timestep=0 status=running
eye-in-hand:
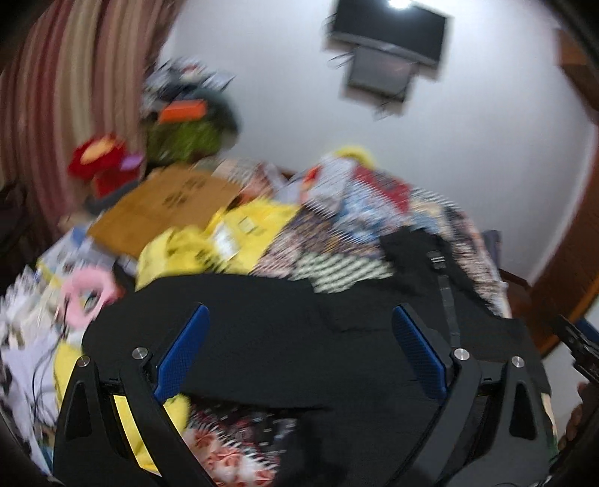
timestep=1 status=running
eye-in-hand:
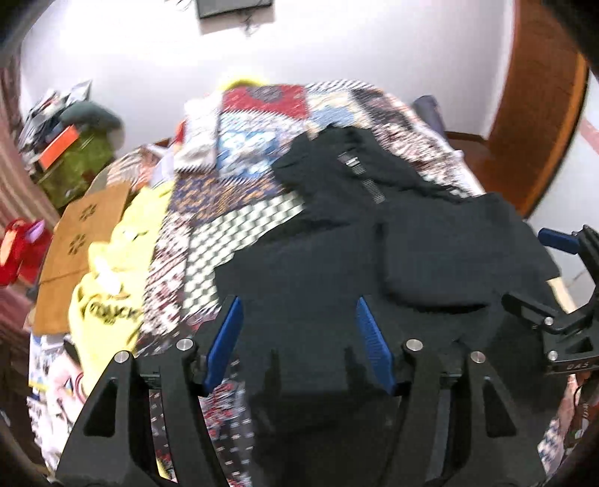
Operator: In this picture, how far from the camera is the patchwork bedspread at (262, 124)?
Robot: around 49.3 centimeters
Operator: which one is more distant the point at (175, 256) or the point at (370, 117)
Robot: the point at (370, 117)
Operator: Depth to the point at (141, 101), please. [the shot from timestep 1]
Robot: around 97.1 centimeters
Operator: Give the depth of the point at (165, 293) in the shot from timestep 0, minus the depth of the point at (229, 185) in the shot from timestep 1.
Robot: -18.0 centimeters
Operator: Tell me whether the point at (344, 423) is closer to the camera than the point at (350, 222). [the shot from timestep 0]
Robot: yes
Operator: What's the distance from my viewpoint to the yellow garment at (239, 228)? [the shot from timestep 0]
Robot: around 50.0 centimeters
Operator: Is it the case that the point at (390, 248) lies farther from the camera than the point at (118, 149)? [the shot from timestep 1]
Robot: no
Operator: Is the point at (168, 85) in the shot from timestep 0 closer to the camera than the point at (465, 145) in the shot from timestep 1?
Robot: yes
